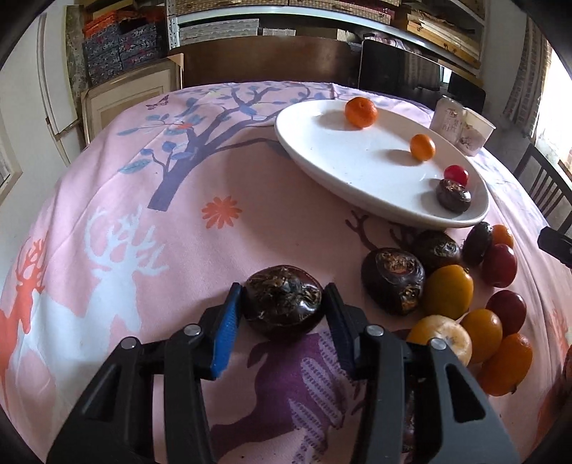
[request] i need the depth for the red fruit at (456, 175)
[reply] 7.3 inches
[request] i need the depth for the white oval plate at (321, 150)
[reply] 8.7 inches
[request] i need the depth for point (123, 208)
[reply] 6.4 inches
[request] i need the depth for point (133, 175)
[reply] 7.6 inches
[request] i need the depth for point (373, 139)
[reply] 10.0 inches
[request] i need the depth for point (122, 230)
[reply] 5.9 inches
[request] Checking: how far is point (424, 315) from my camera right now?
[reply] 4.6 inches
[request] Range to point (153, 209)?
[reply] 6.6 inches
